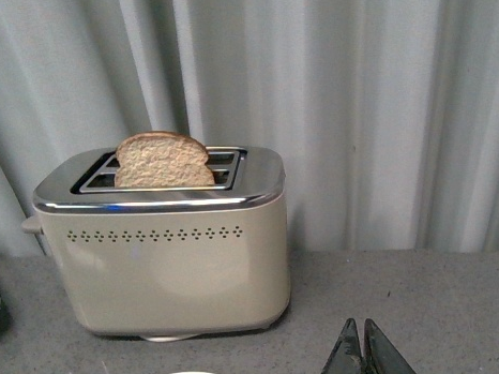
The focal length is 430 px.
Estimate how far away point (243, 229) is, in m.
0.422
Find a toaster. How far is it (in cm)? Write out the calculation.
Position in the image: (159, 264)
Edges: (51, 246), (286, 241)
Apparent span = sqrt((286 - 51)^2 + (246 - 241)^2) = 235 px
Real span ≈ 23.8 cm
Depth = focal length * real span / apparent span = 430 * 23.8 / 235 = 43.5 cm
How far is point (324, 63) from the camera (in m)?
0.543
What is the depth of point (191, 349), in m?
0.484
